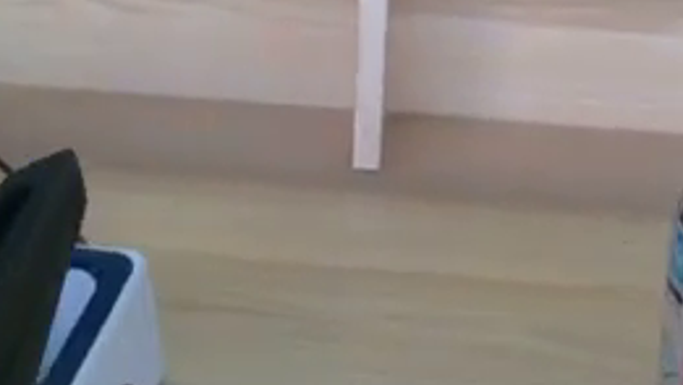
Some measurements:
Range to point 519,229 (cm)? 50.6 cm
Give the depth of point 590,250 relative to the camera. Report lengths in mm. 486 mm
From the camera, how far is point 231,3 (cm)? 63.8 cm
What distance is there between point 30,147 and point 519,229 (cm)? 33.5 cm
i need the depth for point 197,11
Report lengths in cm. 64.6 cm
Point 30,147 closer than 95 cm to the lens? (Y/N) Y
